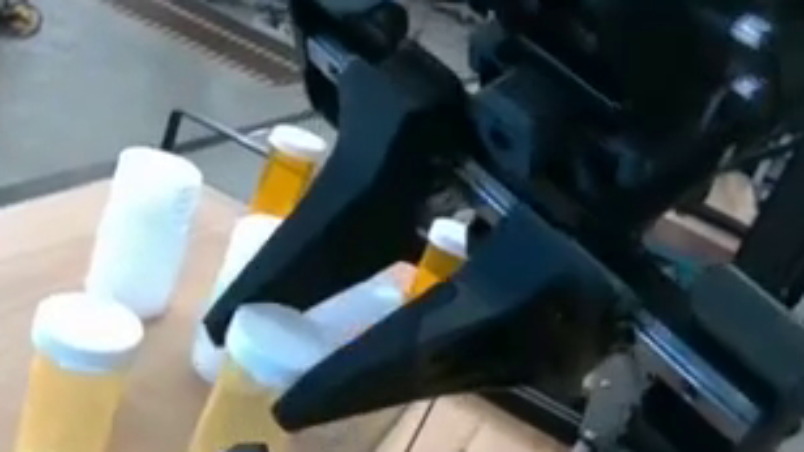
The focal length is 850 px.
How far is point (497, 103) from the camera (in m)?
0.228
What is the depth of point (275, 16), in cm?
558.5
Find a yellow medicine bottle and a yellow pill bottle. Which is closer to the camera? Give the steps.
Yellow medicine bottle: at (296, 147), depth ≈ 40.5 cm
Yellow pill bottle: at (87, 330), depth ≈ 21.0 cm
Depths: 21.0 < 40.5
Closer to the camera: yellow pill bottle
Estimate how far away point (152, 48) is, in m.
4.161
